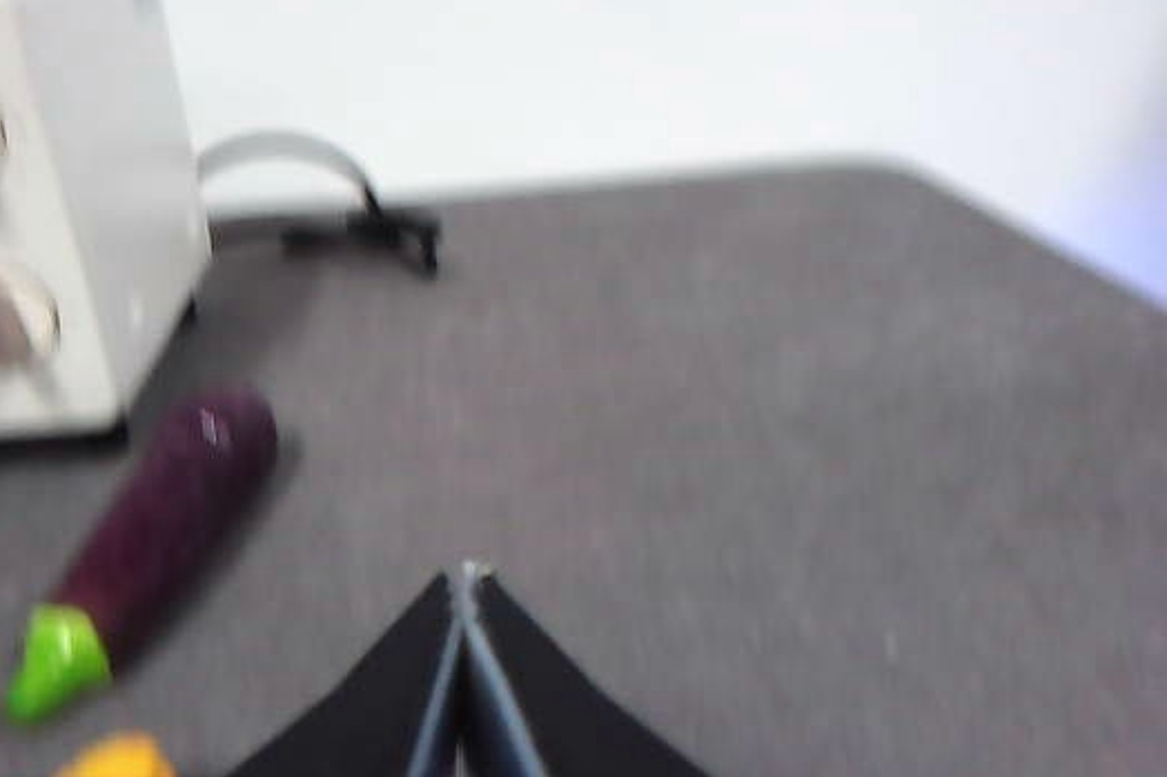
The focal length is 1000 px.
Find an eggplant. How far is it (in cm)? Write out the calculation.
Location: (154, 539)
Opposite edges: (94, 529), (188, 592)
Apparent size = sqrt((188 - 94)^2 + (592 - 529)^2) = 113 px
Physical size: about 3.8 cm
Depth = focal length * physical size / apparent size = 1000 * 3.8 / 113 = 33.6 cm
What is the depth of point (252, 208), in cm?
77.5
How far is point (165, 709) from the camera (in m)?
0.309
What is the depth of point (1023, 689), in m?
0.299
